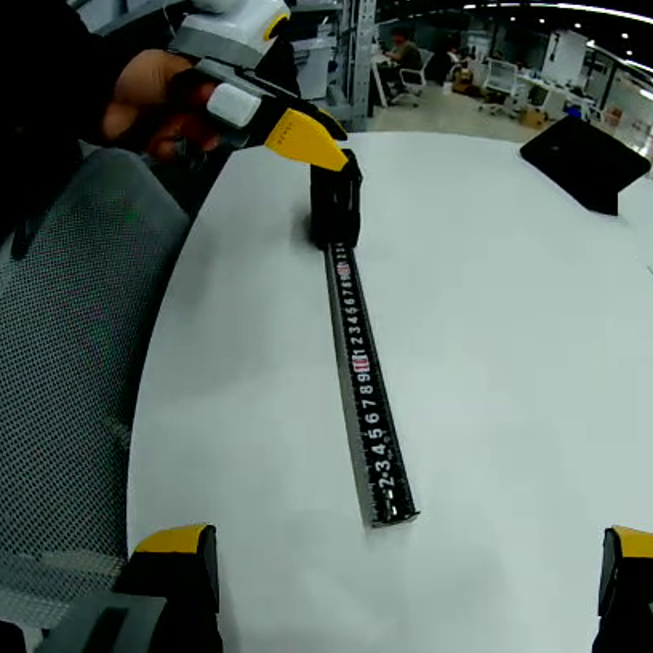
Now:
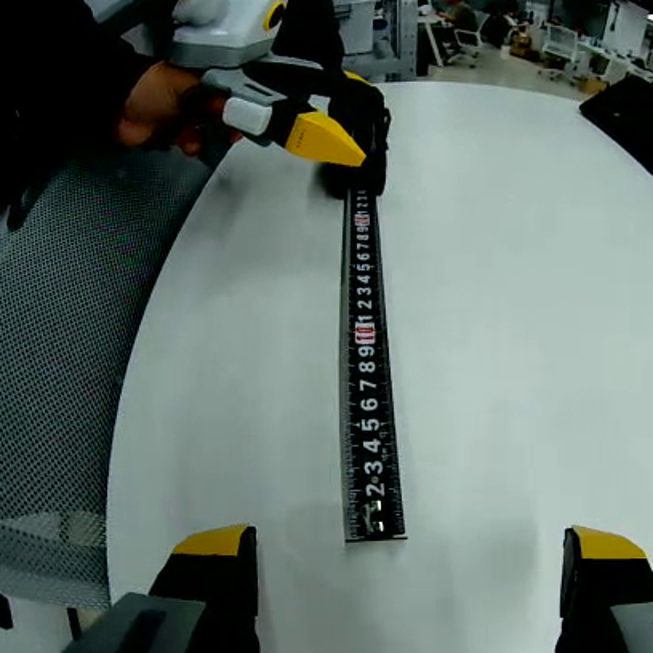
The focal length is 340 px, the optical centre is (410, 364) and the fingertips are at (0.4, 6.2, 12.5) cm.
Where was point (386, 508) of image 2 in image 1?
[397, 495]
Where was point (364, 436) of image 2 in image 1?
[371, 442]
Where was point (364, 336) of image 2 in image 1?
[360, 366]
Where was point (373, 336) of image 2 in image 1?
[368, 366]
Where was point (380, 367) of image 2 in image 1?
[377, 389]
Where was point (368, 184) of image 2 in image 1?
[344, 237]
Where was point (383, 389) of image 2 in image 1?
[382, 406]
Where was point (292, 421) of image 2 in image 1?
[306, 442]
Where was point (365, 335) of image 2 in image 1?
[361, 365]
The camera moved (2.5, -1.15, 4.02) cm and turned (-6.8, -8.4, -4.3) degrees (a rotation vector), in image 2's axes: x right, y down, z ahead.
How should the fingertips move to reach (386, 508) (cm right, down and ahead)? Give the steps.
Match in image 1: (397, 495)
Lens distortion: small
Without the rotation = (397, 495) rotated by (6.8, 8.4, 4.3) degrees = (439, 451)
Parallax in y = 451 - 508 = -57 px
Pixels from centre = 451 - 364 = 87 px
Depth = (focal length * move down - pixels from centre * move ahead) / parallax = (340 * (-1.15) - 87 * 4.02) / (-57) = (-391 - 349.74) / (-57) = -740.74 / (-57) = 13.0 cm
Right of the camera ~ -1.0 cm
Down from the camera ~ 5.9 cm
From the fingertips = (right, down, depth) - fingertips = (-1.0, 5.9, 13.0) - (0.4, 6.2, 12.5) = (-1.4, -0.3, 0.5) cm
Is that point where the fingertips would close? yes
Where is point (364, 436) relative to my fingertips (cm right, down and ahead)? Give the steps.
Match in image 1: (371, 442)
Lens distortion: small
Without the rotation = (371, 442) rotated by (6.8, 8.4, 4.3) degrees = (417, 399)
Parallax in x = 417 - 364 = 53 px
Pixels from centre = 417 - 410 = 7 px
Depth = (focal length * move right - pixels from centre * move ahead) / parallax = (340 * 2.5 - 7 * 4.02) / 53 = (850 - 28.14) / 53 = 821.86 / 53 = 15.5 cm
Right of the camera ~ -2.2 cm
Down from the camera ~ 3.4 cm
From the fingertips = (right, down, depth) - fingertips = (-2.2, 3.4, 15.5) - (0.4, 6.2, 12.5) = (-2.6, -2.8, 3.0) cm
Is that point where the fingertips would close? no
